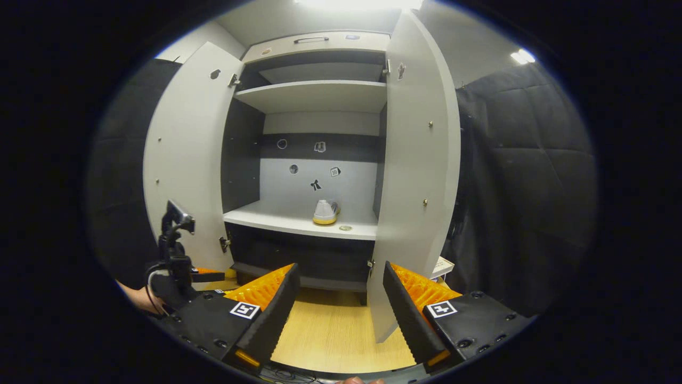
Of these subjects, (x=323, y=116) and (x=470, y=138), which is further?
(x=470, y=138)

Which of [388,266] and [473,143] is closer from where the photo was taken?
[388,266]

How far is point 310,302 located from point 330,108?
2.583ft

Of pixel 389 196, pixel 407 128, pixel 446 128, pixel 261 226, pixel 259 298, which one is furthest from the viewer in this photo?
pixel 261 226

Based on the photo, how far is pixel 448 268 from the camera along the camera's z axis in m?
0.559

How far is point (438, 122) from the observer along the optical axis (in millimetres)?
138

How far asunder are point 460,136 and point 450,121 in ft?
0.061

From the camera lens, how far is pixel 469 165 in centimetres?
80.4

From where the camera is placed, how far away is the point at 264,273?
44.3cm

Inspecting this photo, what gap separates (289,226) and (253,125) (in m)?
0.472

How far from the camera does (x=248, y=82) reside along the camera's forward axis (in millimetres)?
388

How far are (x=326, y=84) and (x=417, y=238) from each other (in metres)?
0.459

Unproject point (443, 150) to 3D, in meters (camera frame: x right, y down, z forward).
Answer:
(0.096, -0.049, 0.136)

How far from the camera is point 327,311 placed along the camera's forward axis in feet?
1.388

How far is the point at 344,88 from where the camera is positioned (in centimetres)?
39.2

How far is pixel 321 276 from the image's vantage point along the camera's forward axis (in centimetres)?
47.8

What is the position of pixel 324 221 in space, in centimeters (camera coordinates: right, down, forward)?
(-4.9, 7.9, 45.0)

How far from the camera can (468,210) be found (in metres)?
0.832

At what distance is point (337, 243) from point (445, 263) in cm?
49.3

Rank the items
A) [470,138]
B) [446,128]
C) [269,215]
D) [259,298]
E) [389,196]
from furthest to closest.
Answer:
[470,138]
[269,215]
[389,196]
[446,128]
[259,298]

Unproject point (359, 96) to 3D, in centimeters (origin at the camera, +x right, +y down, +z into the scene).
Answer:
(5.2, -34.6, 43.8)

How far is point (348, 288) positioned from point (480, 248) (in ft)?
2.652

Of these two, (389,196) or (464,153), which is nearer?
(389,196)
